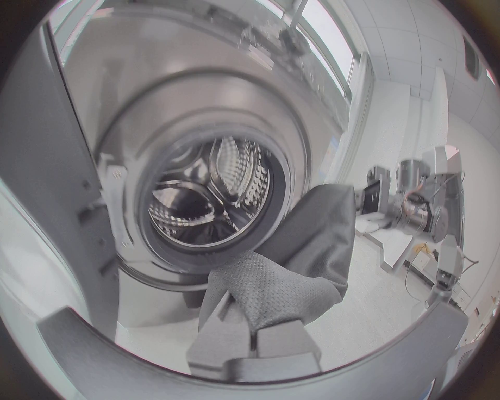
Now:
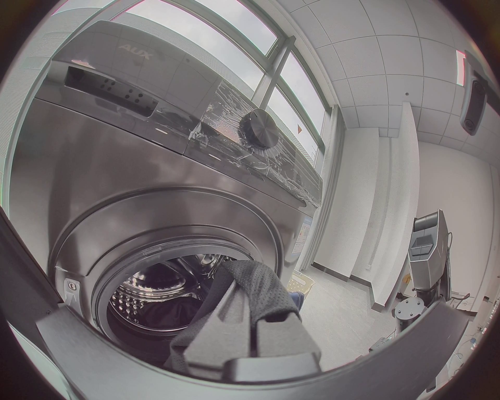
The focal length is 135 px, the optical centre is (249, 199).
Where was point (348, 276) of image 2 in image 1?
[361, 233]
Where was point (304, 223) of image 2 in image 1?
[331, 142]
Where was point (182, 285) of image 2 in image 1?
[211, 214]
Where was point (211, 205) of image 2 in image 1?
[256, 93]
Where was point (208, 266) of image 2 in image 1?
[236, 195]
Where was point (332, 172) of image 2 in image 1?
[358, 122]
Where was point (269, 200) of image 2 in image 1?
[303, 103]
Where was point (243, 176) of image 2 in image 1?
[283, 74]
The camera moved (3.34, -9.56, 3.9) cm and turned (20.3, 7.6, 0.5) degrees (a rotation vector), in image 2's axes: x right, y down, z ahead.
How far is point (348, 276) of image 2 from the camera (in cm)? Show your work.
Match in image 1: (361, 233)
Lens distortion: too large to triangulate
Depth ≈ 168.8 cm
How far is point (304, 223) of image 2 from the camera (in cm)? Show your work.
Match in image 1: (331, 142)
Lens distortion: too large to triangulate
Depth ≈ 34.1 cm
